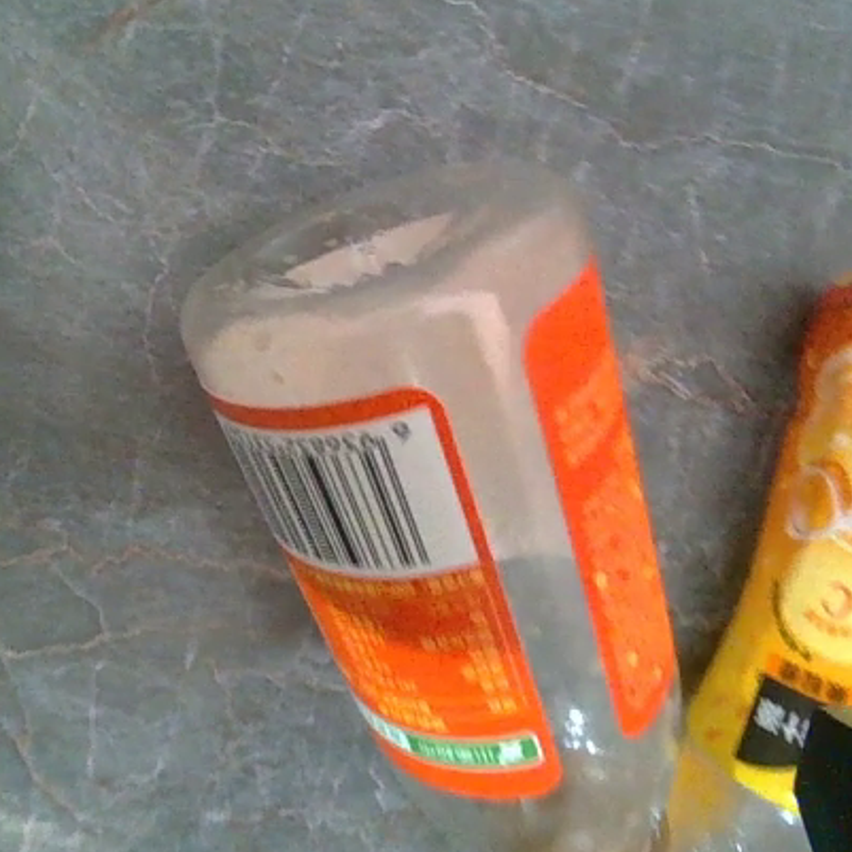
Q: my fingertips and the shiny orange label seen at column 570, row 351, less than 1.1 inches apart?
1: No
2: Yes
A: 1: No
